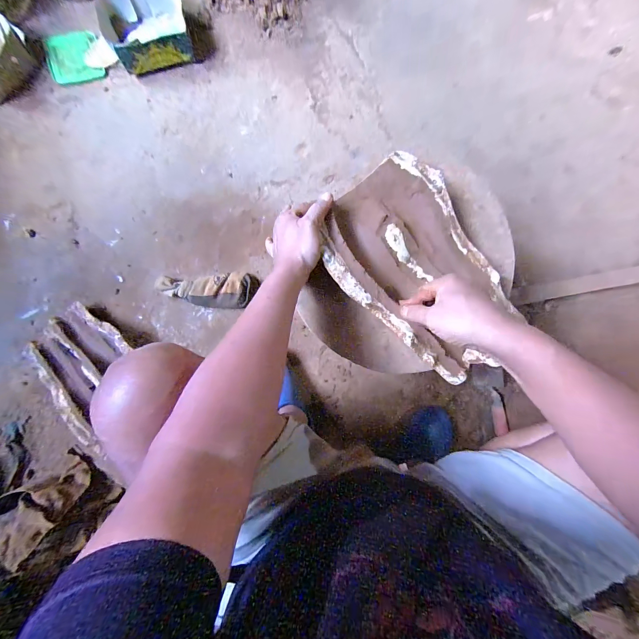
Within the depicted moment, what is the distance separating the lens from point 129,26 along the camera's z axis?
75.5cm

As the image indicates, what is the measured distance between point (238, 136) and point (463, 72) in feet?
2.369

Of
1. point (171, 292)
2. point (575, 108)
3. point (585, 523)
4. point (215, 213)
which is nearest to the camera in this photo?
point (585, 523)

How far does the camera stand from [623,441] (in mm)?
248

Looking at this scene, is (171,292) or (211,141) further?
(211,141)

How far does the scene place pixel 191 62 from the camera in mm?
760

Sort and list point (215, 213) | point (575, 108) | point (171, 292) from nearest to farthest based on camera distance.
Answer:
point (171, 292)
point (215, 213)
point (575, 108)

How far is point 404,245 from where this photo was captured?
1.408 feet

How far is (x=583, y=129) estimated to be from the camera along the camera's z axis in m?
0.884

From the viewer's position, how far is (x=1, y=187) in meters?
0.706

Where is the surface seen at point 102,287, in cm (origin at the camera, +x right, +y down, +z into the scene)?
(-53.6, -7.8, 69.5)

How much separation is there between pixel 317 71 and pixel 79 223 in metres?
0.766

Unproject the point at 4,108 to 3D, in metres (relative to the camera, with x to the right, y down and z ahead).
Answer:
(-0.781, -0.523, 0.698)

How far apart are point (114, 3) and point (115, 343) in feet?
2.883

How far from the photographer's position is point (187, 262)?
0.733 metres

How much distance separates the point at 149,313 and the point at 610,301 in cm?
128.1

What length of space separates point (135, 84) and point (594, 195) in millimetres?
1369

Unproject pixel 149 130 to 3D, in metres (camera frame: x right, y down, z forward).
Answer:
(-0.455, -0.506, 0.756)

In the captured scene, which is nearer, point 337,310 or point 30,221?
point 337,310

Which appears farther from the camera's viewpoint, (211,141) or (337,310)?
(211,141)

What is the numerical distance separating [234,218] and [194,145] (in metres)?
0.238

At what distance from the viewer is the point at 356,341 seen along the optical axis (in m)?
0.469

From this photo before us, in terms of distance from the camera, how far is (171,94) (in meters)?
0.764
